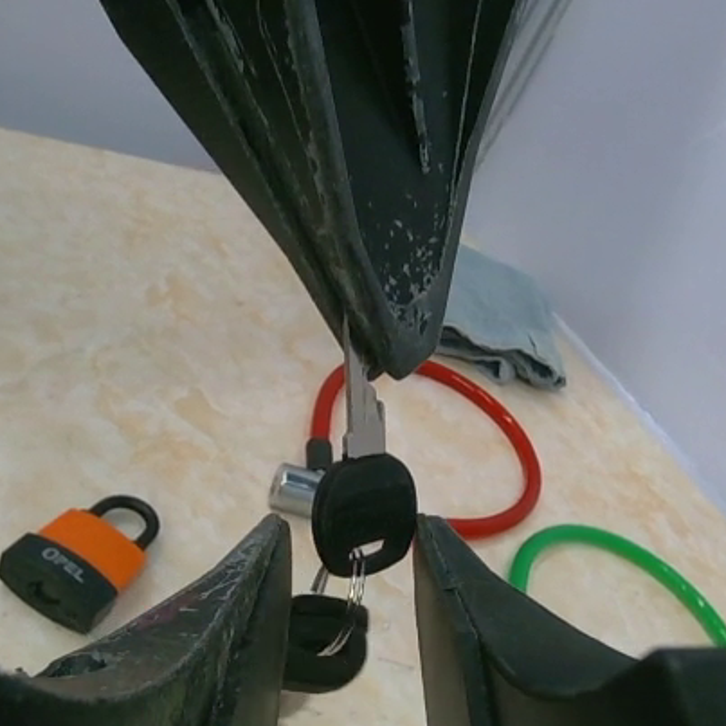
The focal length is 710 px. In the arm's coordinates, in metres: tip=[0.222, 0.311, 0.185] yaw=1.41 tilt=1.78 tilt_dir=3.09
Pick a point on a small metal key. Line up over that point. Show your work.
Small metal key: at (364, 505)
Spot straight below the gripper: (356, 533)
Error right in the picture ≈ -0.005 m
Error up in the picture ≈ -0.010 m (measured parallel to the ground, though from here the point appears above the landing spot)
Picture right, in the arm's axes = (cos(yaw), sin(yaw)) = (cos(1.41), sin(1.41)) = (0.160, 0.987)
Picture up, in the arm's axes = (-sin(yaw), cos(yaw)) = (-0.987, 0.160)
Move = error right × picture right + error up × picture up = -0.005 × (0.160, 0.987) + (-0.010) × (-0.987, 0.160) = (0.009, -0.007) m
Target = tip + move = (0.222, 0.311) + (0.009, -0.007) = (0.231, 0.304) m
Distance to move = √(0.009² + (-0.007)²) = 0.011 m
Lined up to begin with (within 0.02 m)? 0.011 < 0.02, so yes
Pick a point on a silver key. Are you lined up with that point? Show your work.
Silver key: at (364, 436)
Spot straight below the gripper: (356, 533)
Error right in the picture ≈ -0.010 m
Error up in the picture ≈ -0.002 m
Picture right, in the arm's axes = (cos(yaw), sin(yaw)) = (cos(1.41), sin(1.41)) = (0.160, 0.987)
Picture up, in the arm's axes = (-sin(yaw), cos(yaw)) = (-0.987, 0.160)
Move = error right × picture right + error up × picture up = -0.010 × (0.160, 0.987) + (-0.002) × (-0.987, 0.160) = (0.000, -0.010) m
Target = tip + move = (0.222, 0.311) + (0.000, -0.010) = (0.222, 0.301) m
Distance to move = √(0.000² + (-0.010)²) = 0.010 m
Lined up (within 0.02 m)? 0.010 < 0.02, so yes
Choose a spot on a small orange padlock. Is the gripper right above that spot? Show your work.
Small orange padlock: at (69, 568)
Spot straight below the gripper: (356, 533)
Error right in the picture ≈ -0.058 m
Error up in the picture ≈ 0.088 m (measured parallel to the ground, though from here the point appears below the landing spot)
Picture right, in the arm's axes = (cos(yaw), sin(yaw)) = (cos(1.41), sin(1.41)) = (0.160, 0.987)
Picture up, in the arm's axes = (-sin(yaw), cos(yaw)) = (-0.987, 0.160)
Move = error right × picture right + error up × picture up = -0.058 × (0.160, 0.987) + 0.088 × (-0.987, 0.160) = (-0.096, -0.043) m
Target = tip + move = (0.222, 0.311) + (-0.096, -0.043) = (0.126, 0.268) m
Distance to move = √((-0.096)² + (-0.043)²) = 0.105 m
Lined up (within 0.02 m)? 0.105 ≥ 0.02, so no
